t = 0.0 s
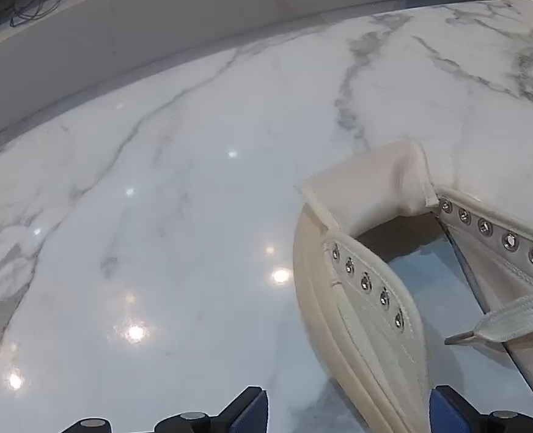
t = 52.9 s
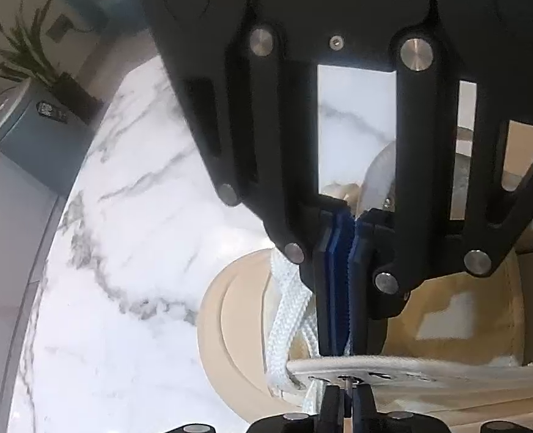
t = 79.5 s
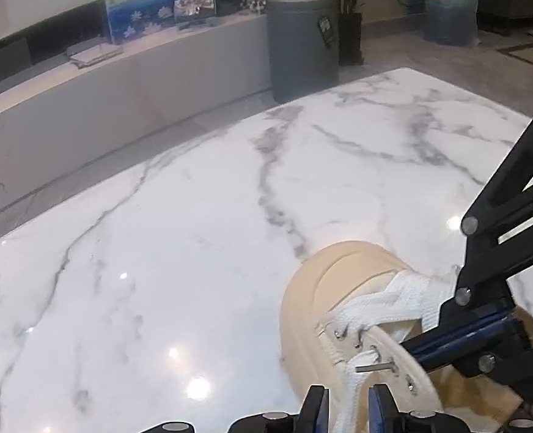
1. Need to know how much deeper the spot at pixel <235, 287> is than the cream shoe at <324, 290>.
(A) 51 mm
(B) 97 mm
B
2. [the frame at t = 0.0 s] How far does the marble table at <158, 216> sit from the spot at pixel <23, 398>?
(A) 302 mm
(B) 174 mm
B
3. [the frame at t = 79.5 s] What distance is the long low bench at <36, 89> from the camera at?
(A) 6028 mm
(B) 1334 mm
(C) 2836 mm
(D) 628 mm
B
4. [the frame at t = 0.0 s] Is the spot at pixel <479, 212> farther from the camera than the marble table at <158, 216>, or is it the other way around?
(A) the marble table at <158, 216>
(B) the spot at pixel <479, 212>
A
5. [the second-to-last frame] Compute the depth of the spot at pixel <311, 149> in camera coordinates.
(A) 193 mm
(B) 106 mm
B
